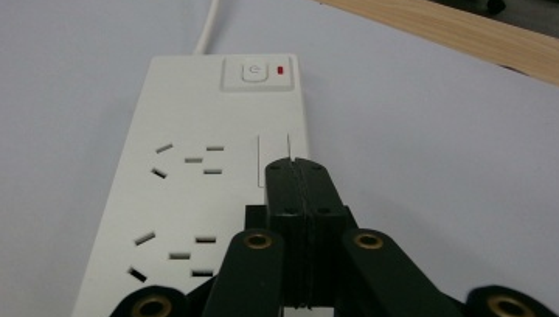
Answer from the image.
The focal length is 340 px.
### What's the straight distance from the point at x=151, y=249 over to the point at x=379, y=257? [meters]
0.088 meters

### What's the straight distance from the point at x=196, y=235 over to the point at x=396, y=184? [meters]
0.102 meters

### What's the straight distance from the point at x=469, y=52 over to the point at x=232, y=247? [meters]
0.276 meters

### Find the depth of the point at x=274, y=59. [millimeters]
187 millimeters

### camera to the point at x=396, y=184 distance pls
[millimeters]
170 millimeters

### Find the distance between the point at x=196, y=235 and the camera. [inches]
4.9 inches

